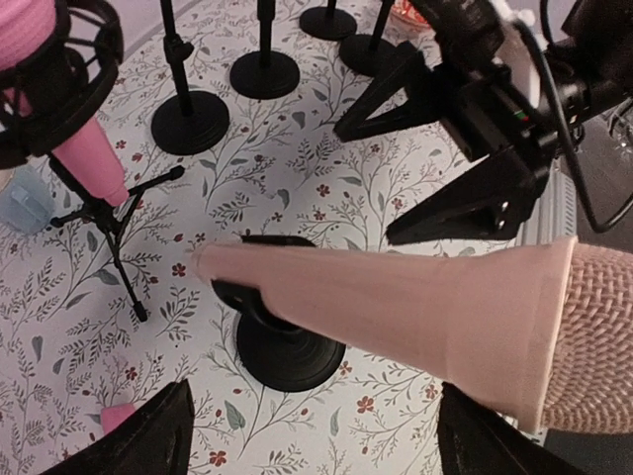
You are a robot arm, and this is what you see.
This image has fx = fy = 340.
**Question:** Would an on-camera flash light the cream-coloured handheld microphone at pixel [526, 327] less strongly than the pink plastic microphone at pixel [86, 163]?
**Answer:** no

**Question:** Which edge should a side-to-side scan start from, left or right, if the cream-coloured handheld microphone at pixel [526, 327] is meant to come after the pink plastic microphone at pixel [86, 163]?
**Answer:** left

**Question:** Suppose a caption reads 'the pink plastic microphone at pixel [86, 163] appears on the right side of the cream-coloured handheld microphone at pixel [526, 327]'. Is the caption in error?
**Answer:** yes

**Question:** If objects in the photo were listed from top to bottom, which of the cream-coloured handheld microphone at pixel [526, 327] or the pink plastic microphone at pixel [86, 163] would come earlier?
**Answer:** the pink plastic microphone

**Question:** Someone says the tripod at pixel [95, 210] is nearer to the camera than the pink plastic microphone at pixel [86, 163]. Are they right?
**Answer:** no

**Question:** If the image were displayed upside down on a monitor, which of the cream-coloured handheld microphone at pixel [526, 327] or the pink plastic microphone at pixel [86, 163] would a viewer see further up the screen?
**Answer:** the cream-coloured handheld microphone

